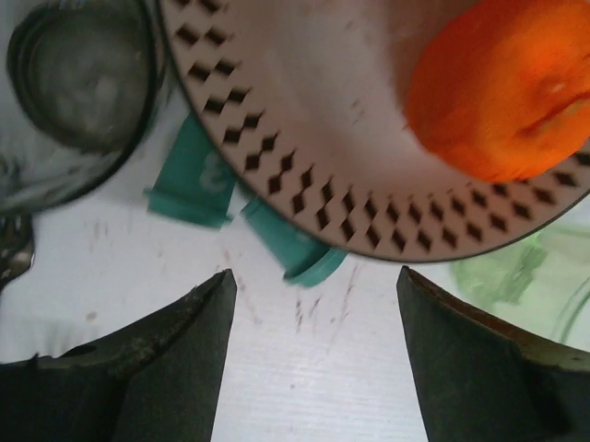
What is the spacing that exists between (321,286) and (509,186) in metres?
0.098

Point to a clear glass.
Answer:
[83, 83]

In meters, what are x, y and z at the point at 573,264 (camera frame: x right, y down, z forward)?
(0.160, 0.024, 0.205)

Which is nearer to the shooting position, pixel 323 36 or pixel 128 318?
pixel 323 36

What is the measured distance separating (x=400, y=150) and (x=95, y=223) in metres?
0.138

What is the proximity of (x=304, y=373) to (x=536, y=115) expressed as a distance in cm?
15.9

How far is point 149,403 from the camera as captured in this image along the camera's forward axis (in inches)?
2.63

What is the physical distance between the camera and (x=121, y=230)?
0.513 feet

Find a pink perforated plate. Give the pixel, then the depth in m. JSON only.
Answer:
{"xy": [304, 110], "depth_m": 0.150}

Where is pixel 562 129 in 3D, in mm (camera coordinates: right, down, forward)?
(88, -31, 118)

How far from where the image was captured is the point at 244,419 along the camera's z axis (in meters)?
0.197

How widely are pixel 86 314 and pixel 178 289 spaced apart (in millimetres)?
43

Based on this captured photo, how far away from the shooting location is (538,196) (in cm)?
15.5

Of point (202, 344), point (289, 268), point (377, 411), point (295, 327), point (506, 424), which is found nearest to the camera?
point (506, 424)

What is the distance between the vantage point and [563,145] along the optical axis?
121 millimetres

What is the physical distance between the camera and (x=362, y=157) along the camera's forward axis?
0.161 meters

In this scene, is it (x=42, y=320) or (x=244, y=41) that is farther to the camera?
(x=42, y=320)

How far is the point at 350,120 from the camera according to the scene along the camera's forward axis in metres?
0.157

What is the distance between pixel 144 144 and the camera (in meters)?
0.147
